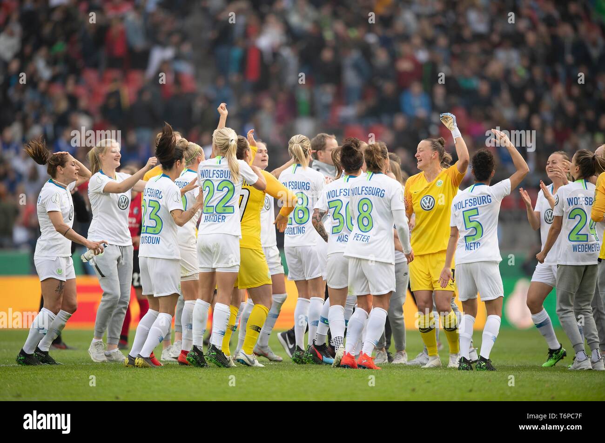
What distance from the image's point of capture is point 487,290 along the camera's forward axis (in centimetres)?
1556

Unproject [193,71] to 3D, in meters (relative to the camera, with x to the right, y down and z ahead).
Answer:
(-3.13, -4.33, 42.84)

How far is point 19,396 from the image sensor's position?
1245cm

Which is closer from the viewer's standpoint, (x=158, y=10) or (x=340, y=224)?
(x=340, y=224)

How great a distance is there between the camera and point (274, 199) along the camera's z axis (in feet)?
89.8

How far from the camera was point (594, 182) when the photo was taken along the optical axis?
17.7m

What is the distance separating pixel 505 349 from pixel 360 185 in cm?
799

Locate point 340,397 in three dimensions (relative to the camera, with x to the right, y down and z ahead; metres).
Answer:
(0.32, 1.47, 12.39)

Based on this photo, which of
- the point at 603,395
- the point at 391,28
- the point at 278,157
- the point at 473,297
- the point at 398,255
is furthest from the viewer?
the point at 391,28

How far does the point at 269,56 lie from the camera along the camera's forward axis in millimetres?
41531

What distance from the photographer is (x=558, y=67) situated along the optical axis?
4194cm

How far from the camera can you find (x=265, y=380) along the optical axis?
14055 mm

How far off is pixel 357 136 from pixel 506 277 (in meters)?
8.94

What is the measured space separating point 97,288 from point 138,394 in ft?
53.2

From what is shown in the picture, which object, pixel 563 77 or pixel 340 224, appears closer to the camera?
pixel 340 224

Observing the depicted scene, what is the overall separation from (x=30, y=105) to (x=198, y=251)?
966 inches

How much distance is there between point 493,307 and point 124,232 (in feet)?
16.4

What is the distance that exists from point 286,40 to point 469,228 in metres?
27.5

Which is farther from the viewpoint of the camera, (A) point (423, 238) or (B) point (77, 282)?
(B) point (77, 282)

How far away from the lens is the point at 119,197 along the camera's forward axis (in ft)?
59.6

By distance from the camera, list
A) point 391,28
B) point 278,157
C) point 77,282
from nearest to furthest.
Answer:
point 77,282 → point 278,157 → point 391,28

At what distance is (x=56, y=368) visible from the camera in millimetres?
16391

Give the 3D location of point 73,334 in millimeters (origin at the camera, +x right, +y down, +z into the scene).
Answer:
(-4050, 1994, 26250)
